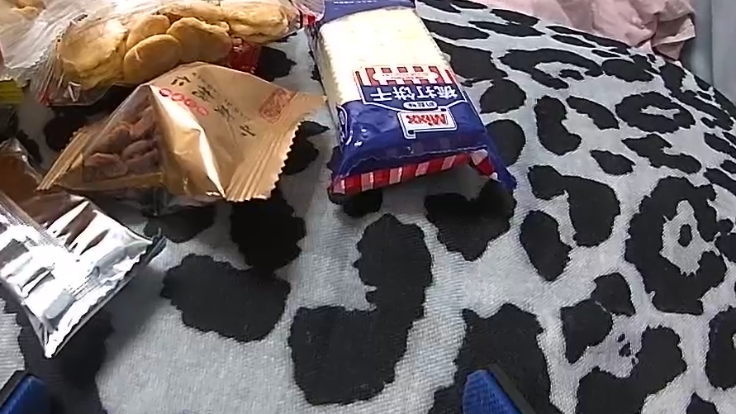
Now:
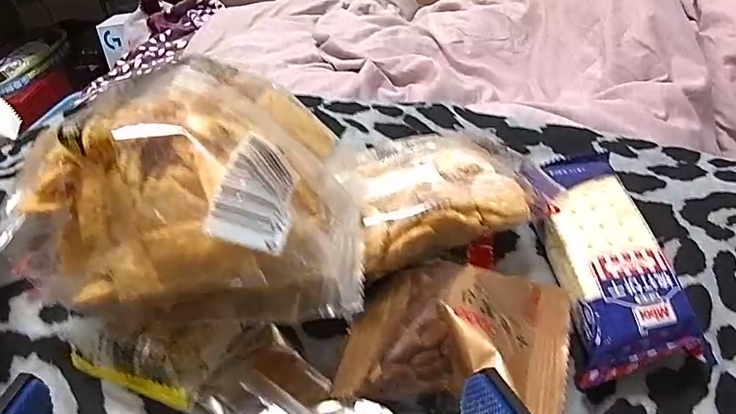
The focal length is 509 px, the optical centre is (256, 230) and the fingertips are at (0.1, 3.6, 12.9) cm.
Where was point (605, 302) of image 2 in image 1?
[364, 105]
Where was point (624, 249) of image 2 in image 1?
[403, 63]
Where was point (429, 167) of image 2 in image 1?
out of view
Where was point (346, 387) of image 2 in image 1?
[52, 177]
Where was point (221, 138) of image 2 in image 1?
out of view
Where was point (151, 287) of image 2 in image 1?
out of view
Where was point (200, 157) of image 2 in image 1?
out of view
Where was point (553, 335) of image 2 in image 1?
[285, 126]
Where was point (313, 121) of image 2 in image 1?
out of view
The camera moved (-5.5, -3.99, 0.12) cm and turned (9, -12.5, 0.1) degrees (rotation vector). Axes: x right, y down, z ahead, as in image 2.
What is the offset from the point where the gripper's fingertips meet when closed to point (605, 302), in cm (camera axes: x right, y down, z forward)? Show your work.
Same point in image 1: (364, 105)
Lens distortion: too large to triangulate
Depth ~ 14.6 cm
Right of the camera ~ 12.2 cm
Down from the camera ~ 2.5 cm
From the fingertips = (right, down, depth) - fingertips = (12.2, 2.5, 14.6) - (0.1, 3.6, 12.9) = (12.1, -1.1, 1.7) cm
Between the fingers? no
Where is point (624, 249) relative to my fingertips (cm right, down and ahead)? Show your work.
Same point in image 1: (403, 63)
Lens distortion: too large to triangulate
Depth ~ 16.0 cm
Right of the camera ~ 14.4 cm
Down from the camera ~ 0.7 cm
From the fingertips = (right, down, depth) - fingertips = (14.4, 0.7, 16.0) - (0.1, 3.6, 12.9) = (14.3, -2.9, 3.1) cm
Between the fingers? no
